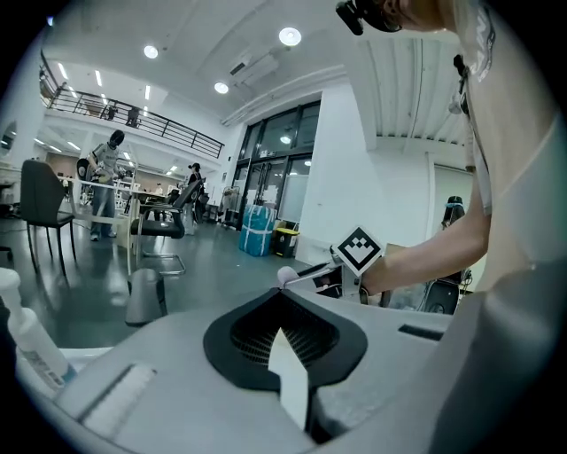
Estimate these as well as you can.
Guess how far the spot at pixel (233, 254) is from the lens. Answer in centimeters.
The spot at pixel (233, 254) has a depth from the camera of 221.8 cm.

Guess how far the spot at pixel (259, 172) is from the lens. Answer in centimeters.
The spot at pixel (259, 172) has a depth from the camera of 432.6 cm.

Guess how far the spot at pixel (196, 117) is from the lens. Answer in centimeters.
The spot at pixel (196, 117) has a depth from the camera of 416.1 cm.

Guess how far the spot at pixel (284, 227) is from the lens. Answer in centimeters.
The spot at pixel (284, 227) has a depth from the camera of 324.8 cm.

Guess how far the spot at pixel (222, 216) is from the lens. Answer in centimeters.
The spot at pixel (222, 216) has a depth from the camera of 505.8 cm.

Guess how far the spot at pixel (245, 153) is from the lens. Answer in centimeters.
The spot at pixel (245, 153) has a depth from the camera of 493.5 cm.

